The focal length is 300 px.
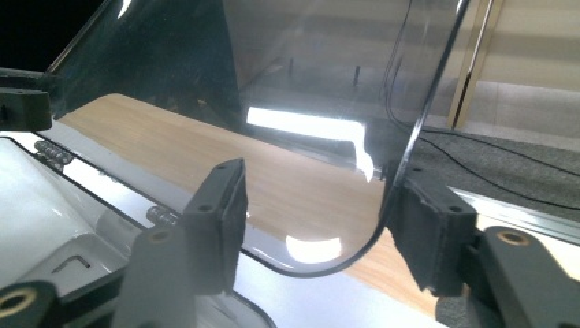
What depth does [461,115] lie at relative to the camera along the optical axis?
3.986 feet

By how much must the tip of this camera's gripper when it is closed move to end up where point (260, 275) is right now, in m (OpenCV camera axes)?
(-0.028, 0.066, 0.081)

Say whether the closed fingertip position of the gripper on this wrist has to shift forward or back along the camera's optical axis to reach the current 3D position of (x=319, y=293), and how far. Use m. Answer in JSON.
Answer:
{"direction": "forward", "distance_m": 0.068}

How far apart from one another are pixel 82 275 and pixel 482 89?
1.44m

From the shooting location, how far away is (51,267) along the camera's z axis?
0.720ft

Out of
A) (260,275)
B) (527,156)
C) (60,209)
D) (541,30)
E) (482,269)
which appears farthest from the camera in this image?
(527,156)

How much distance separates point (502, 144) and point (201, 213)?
1422 mm

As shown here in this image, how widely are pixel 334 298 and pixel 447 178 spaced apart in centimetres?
108.1

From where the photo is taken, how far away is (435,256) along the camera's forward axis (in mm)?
68

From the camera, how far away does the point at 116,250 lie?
0.22 metres

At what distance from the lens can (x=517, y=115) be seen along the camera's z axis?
1.29m

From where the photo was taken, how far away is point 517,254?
0.06m

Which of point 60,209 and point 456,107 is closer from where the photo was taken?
point 60,209

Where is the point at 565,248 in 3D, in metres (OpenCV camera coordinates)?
(0.193, 0.059, 0.206)

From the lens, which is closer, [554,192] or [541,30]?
[541,30]

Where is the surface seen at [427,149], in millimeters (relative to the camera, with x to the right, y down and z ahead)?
(567, -56, 1218)

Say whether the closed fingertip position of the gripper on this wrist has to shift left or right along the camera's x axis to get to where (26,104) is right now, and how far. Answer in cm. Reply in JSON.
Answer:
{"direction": "left", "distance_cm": 15.5}

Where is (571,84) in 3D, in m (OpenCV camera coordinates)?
(0.925, -0.261, 0.972)

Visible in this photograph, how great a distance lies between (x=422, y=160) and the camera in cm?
117.9

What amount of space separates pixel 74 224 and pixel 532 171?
1.35 meters

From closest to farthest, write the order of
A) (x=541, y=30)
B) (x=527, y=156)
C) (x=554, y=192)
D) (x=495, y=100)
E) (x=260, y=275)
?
(x=260, y=275), (x=541, y=30), (x=554, y=192), (x=527, y=156), (x=495, y=100)

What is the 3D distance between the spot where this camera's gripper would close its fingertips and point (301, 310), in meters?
0.10

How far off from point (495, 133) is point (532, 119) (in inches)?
7.33

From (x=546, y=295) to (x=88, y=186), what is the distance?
0.518ft

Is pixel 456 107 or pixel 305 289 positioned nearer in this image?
pixel 305 289

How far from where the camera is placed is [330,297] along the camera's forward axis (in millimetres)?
178

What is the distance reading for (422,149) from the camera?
122.3cm
